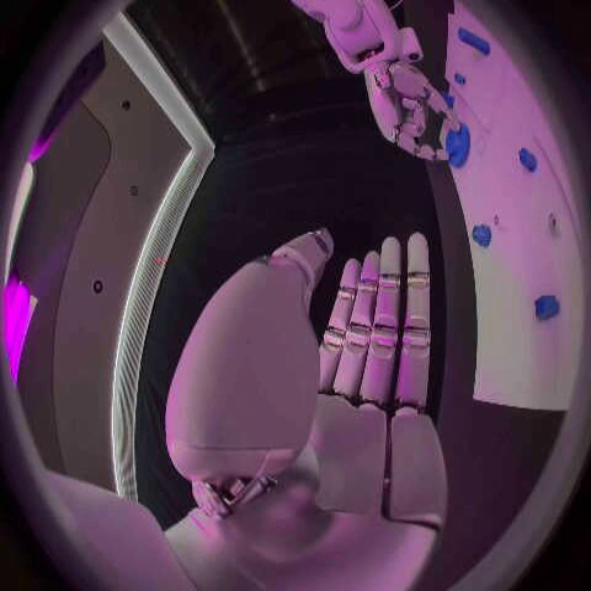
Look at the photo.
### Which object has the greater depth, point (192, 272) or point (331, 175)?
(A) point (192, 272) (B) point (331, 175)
(A) point (192, 272)

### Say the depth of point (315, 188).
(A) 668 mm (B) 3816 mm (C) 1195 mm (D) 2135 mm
(A) 668 mm

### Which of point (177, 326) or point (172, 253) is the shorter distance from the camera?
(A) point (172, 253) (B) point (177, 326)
(B) point (177, 326)

